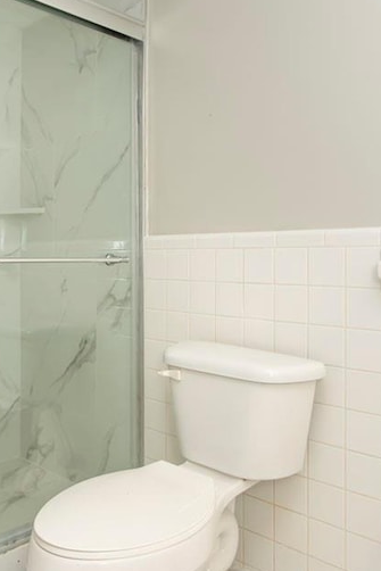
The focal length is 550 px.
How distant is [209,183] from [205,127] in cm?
19

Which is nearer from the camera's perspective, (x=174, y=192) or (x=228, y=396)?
(x=228, y=396)

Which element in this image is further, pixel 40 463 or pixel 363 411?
pixel 40 463

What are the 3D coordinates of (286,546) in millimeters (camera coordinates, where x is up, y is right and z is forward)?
(-738, 264, 1690)

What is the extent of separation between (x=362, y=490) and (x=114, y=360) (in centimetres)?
91

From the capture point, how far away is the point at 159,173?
195 cm

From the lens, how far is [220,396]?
4.98 ft

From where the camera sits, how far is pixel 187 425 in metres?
1.59

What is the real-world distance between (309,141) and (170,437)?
1.07 meters

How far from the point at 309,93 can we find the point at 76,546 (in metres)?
1.26

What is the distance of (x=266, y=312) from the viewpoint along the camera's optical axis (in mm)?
1666

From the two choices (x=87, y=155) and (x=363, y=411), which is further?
(x=87, y=155)

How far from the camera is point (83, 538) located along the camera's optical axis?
1.12 meters

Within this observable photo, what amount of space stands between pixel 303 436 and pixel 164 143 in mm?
1048

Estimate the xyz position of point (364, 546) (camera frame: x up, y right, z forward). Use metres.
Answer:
(-0.66, 0.43, 1.53)

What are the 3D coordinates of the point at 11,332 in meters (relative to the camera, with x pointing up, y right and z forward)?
(-0.15, -0.58, 1.78)

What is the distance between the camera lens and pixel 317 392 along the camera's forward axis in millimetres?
1582

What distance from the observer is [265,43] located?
1626 mm

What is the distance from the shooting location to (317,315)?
1.56 meters

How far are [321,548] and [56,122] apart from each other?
153 centimetres

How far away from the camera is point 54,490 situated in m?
1.92
